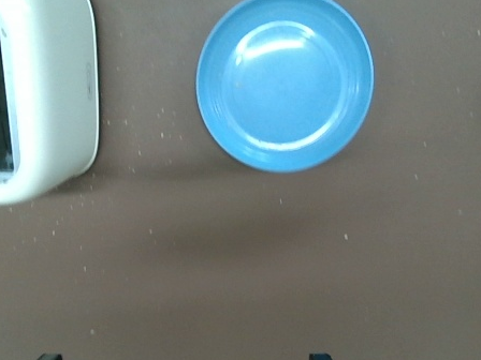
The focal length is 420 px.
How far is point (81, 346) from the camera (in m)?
0.61
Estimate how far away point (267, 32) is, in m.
0.46
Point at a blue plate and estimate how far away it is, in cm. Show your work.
Pixel: (286, 72)
Opposite edges: (220, 145), (349, 16)
Size in pixels = √((349 − 220)² + (145 − 16)²) = 182 px
Real size ≈ 19.6 cm
Distance = focal length × real size ÷ size in pixels = 420 × 19.6 ÷ 182 = 45.2 cm
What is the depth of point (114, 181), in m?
0.53
